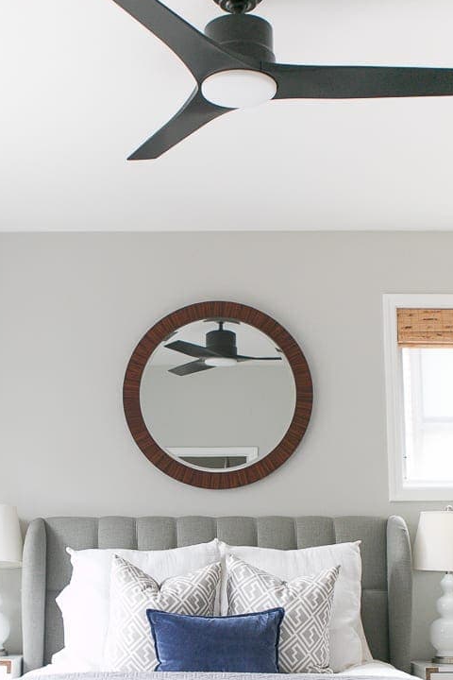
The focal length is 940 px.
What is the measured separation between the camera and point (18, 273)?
14.9 feet

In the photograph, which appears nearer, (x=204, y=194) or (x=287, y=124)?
(x=287, y=124)

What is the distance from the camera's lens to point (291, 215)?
174 inches

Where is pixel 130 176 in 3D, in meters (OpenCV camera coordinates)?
(-0.40, -0.68, 3.95)

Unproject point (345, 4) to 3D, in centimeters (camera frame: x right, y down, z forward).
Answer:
(34, -94, 272)

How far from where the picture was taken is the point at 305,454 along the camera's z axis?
4.40m

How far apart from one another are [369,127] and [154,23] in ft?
4.72

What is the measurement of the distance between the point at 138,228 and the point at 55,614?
183 cm

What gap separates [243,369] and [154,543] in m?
0.91

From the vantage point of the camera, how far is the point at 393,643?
4.03m

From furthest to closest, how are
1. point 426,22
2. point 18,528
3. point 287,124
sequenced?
1. point 18,528
2. point 287,124
3. point 426,22

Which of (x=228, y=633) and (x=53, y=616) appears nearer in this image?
(x=228, y=633)

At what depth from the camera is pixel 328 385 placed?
4479 millimetres

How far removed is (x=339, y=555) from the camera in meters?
3.94

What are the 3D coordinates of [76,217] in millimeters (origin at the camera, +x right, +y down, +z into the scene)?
(-695, -567, 4416)

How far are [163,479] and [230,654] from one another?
51.7 inches

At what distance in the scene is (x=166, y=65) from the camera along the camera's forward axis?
3.05 metres

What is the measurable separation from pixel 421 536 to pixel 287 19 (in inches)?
92.3

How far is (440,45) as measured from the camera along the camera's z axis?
2.96 meters

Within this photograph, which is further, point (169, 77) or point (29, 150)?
point (29, 150)

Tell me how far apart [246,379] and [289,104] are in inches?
59.3

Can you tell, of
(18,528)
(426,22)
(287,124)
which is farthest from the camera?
(18,528)

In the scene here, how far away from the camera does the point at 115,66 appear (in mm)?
3058
